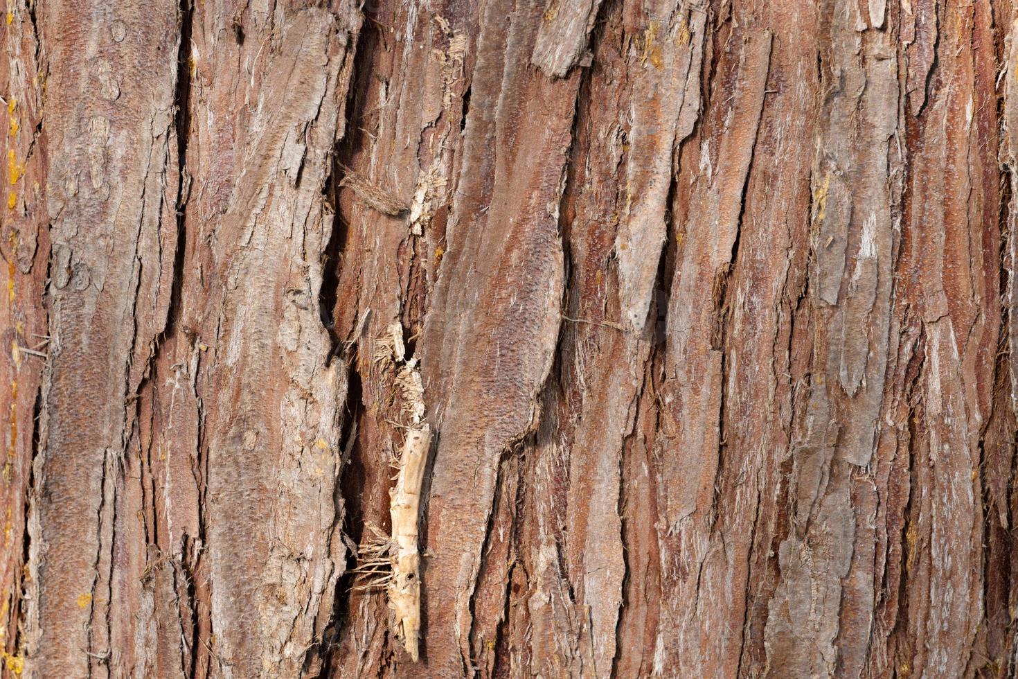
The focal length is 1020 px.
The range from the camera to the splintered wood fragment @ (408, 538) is 40.3 cm.
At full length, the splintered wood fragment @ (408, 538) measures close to 9.0 cm.
